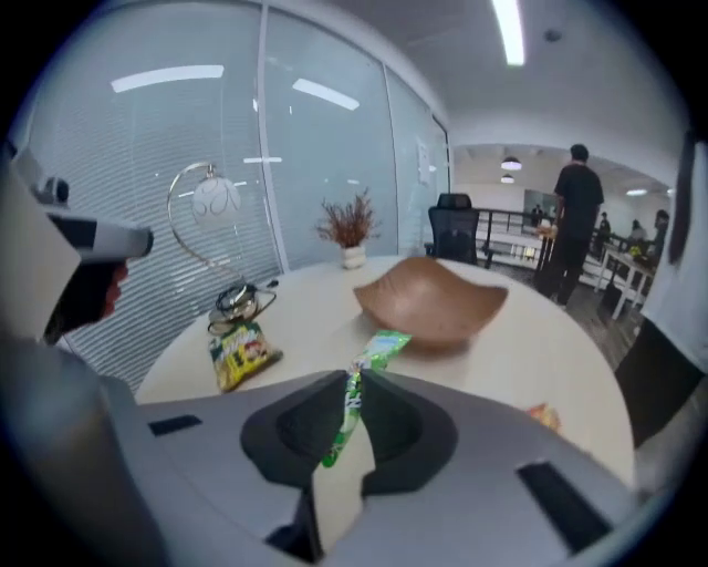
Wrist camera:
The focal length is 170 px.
The scene depth at point (x=235, y=192) is 32.0 cm.
From the lens, point (x=376, y=146) is about 101.0 cm away.
From point (x=511, y=288) to point (x=243, y=264) it is 96.0 cm.
Point (x=262, y=351) and point (x=363, y=156) differ in depth, and the closer of them is point (x=262, y=351).
